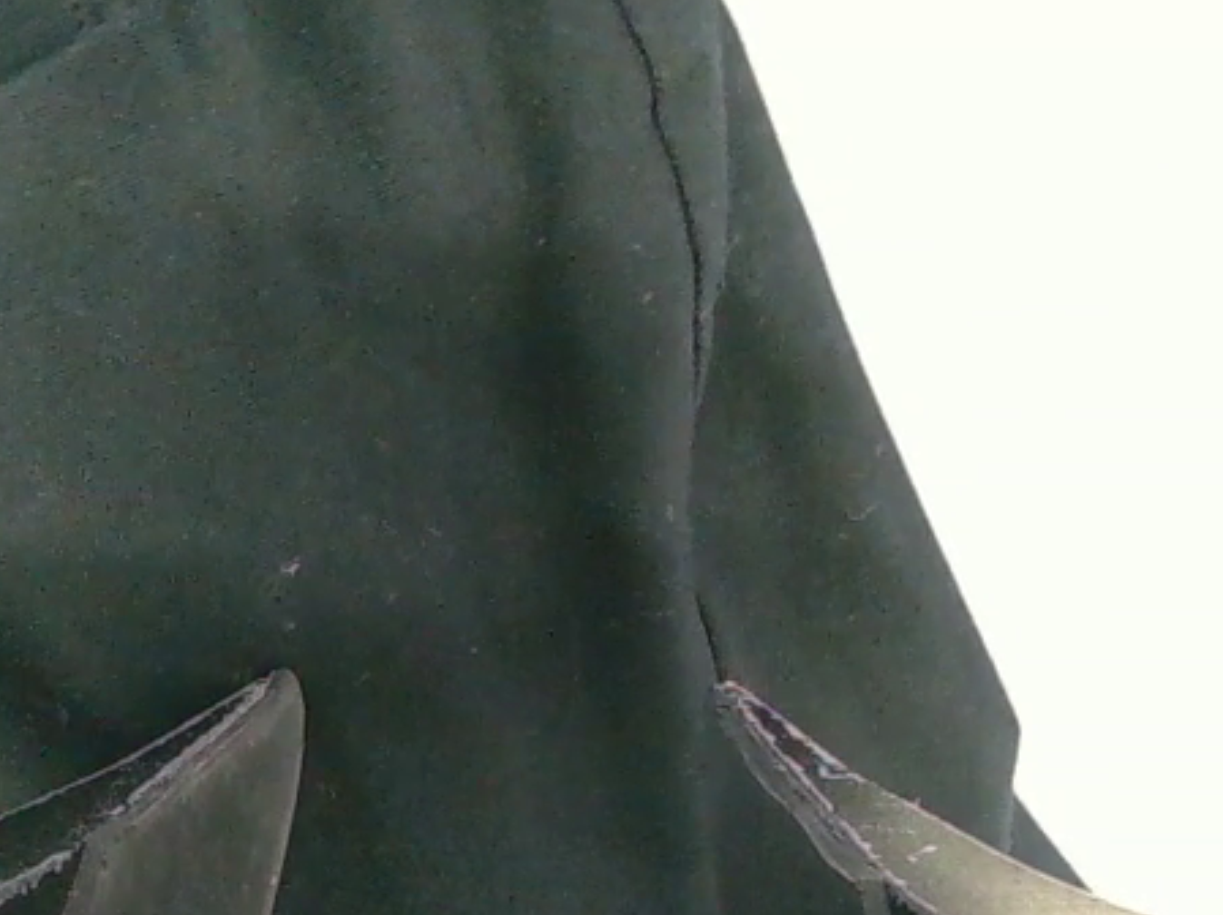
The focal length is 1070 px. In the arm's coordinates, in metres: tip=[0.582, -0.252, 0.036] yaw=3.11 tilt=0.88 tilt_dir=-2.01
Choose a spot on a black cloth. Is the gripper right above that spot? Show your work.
Black cloth: pixel (358, 325)
Where the gripper would land: (470, 693)
Error right in the image ≈ -0.018 m
Error up in the image ≈ 0.051 m
Image right, in the arm's axes = (cos(yaw), sin(yaw)) = (cos(3.11), sin(3.11)) = (-1.000, 0.032)
Image up, in the arm's axes = (-sin(yaw), cos(yaw)) = (-0.032, -1.000)
Move = error right × image right + error up × image up = -0.018 × (-1.000, 0.032) + 0.051 × (-0.032, -1.000) = (0.016, -0.052) m
Goal = tip + move = (0.582, -0.252) + (0.016, -0.052) = (0.598, -0.304) m
Distance to move = √(0.016² + (-0.052)²) = 0.054 m
Lined up (within 0.02 m)? 0.054 ≥ 0.02, so no
